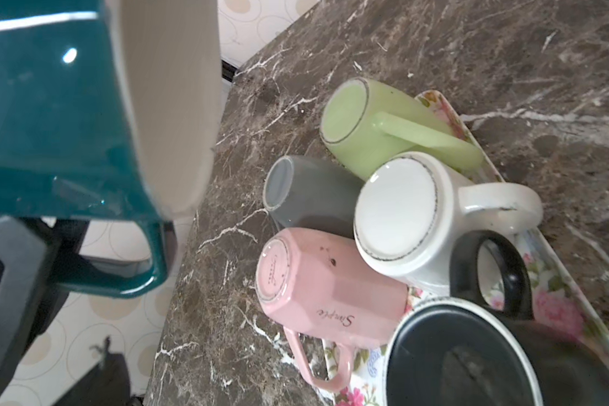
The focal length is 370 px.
[request] How much further along its pointing direction must the tool tip go to reach the level of the cream mug @ (x=420, y=204)? Use centimeters.
[reply] ~14 cm
[request] How much further along its pointing direction must the tool tip go to reach the level of the pink mug @ (x=324, y=295)? Use centimeters.
[reply] ~14 cm
[request] How much further along its pointing direction must the tool tip go to reach the level of the green mug @ (x=375, y=123)? Use centimeters.
[reply] ~20 cm
[request] What's the horizontal offset of the cream mug @ (x=420, y=204) from the tool tip in this view? Use centimeters.
[reply] 9 cm to the right
[request] Is the green mug @ (x=375, y=123) located at the right of the gripper, in this picture? Reply YES or NO.
[reply] YES
